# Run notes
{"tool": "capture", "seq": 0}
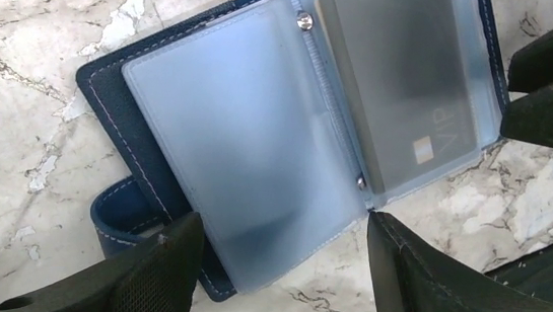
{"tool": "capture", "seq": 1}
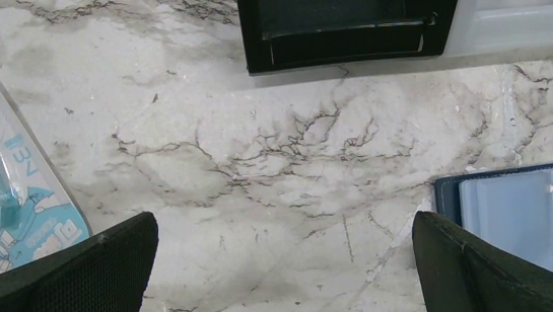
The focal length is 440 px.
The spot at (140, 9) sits 29.5 centimeters from the camera.
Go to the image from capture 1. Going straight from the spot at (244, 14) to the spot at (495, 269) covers 18.7 centimeters.
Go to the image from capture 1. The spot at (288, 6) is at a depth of 29.2 centimeters.
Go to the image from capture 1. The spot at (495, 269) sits 8.9 centimeters from the camera.
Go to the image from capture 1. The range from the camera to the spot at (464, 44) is 25.8 centimeters.
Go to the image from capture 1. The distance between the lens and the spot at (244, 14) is 23.5 centimeters.
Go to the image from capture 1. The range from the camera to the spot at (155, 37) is 29.4 centimeters.
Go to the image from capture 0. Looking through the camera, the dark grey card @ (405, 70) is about 17.4 centimeters away.
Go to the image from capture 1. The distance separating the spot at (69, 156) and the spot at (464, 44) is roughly 25.7 centimeters.
